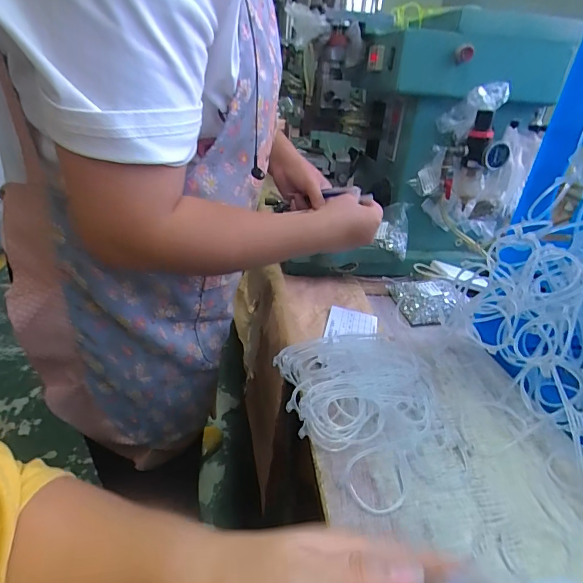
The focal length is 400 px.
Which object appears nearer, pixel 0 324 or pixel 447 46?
pixel 447 46

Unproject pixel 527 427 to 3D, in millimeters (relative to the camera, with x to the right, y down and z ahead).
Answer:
(250, 145, 422)

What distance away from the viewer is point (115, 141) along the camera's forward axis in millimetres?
293

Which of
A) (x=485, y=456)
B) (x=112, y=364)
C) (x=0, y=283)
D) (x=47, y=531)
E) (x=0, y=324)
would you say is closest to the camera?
(x=47, y=531)

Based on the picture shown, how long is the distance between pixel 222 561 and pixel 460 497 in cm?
26.3

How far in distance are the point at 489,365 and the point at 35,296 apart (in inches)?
22.30

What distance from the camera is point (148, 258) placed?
1.276ft

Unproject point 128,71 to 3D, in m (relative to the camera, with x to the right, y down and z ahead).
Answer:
(-0.112, -0.151, 0.273)

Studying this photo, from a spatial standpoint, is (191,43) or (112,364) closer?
(191,43)

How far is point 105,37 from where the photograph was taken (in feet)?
0.839

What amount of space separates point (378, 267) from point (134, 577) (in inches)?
23.37

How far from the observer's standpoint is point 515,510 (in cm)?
35.9

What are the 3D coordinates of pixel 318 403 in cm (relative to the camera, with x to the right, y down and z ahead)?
(2.8, 11.7, 41.4)

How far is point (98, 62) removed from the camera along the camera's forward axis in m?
0.262

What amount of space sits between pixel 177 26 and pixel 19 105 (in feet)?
0.610

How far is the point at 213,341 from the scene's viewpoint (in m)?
0.626

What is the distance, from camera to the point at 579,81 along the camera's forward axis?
43.1cm

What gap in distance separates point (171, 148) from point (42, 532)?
0.280 m

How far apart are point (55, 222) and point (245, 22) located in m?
0.278

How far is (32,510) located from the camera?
0.844ft

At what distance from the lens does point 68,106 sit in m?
0.272

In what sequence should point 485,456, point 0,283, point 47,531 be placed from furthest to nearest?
point 0,283, point 485,456, point 47,531

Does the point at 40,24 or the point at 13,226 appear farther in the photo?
the point at 13,226
